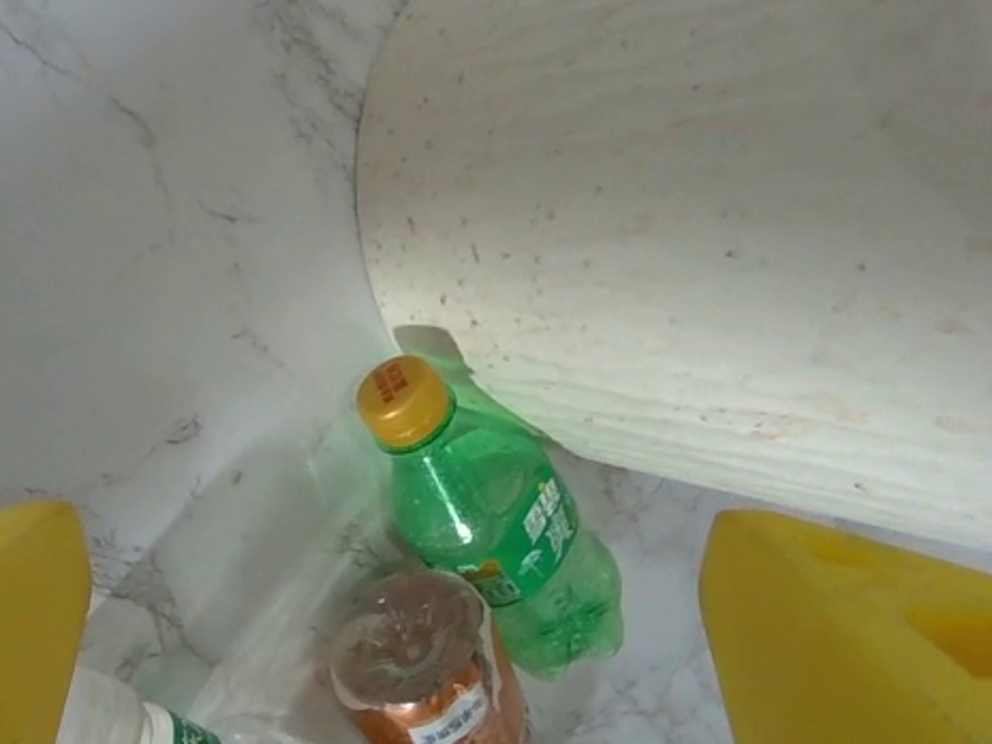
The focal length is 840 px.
Input: With a tolerance of 4 cm, is the gripper pointed at the yellow cap? (yes/no)
Output: no
Input: Looking at the image, is the bottle located at x=486, y=514 situated on the gripper's left or right?
Output: right
Input: Determine the axial distance between the fingertips and the bottle located at x=486, y=514. Answer in centimeters.
Output: about 14.9 cm
Input: How much does the wrist need to advance for the fingertips to be even with the yellow cap, in centimeters?
Output: about 15.8 cm
